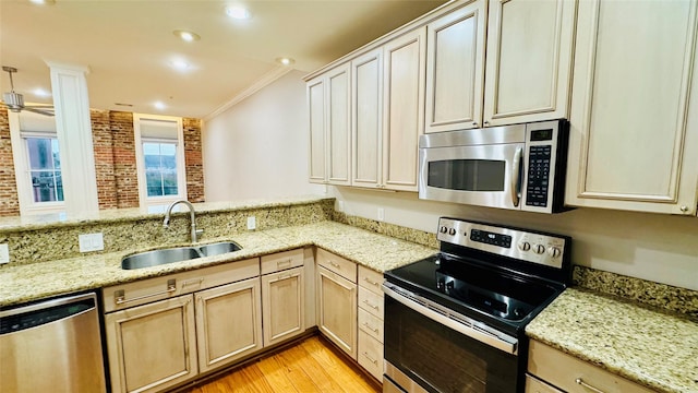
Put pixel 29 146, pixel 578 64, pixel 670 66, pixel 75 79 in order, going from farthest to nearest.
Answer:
pixel 29 146 → pixel 75 79 → pixel 578 64 → pixel 670 66

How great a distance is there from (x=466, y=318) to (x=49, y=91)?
21.2 feet

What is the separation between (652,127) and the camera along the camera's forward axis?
1.05 meters

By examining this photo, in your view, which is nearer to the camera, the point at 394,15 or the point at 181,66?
the point at 394,15

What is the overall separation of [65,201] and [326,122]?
3.08 metres

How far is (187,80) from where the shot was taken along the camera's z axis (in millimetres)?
4023

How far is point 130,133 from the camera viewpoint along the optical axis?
664 centimetres

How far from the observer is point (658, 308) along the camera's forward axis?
1253 millimetres

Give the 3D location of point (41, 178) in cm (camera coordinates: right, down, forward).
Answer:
(-601, -35, 584)

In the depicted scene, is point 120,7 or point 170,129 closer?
point 120,7

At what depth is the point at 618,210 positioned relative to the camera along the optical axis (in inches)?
49.5

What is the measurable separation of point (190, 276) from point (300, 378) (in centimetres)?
105

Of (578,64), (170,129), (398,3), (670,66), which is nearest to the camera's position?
(670,66)

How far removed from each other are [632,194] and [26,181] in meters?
8.47

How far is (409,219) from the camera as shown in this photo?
2.34 m

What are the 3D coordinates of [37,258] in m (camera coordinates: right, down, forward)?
(-1.91, 0.38, 1.83)

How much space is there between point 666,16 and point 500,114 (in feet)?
1.95

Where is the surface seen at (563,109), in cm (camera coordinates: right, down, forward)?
(89, -36, 124)

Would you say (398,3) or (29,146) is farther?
(29,146)

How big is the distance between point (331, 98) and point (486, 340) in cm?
205

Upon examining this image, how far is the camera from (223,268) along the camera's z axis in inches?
78.3

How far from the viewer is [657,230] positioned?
1.27m

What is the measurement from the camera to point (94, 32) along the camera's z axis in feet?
8.14
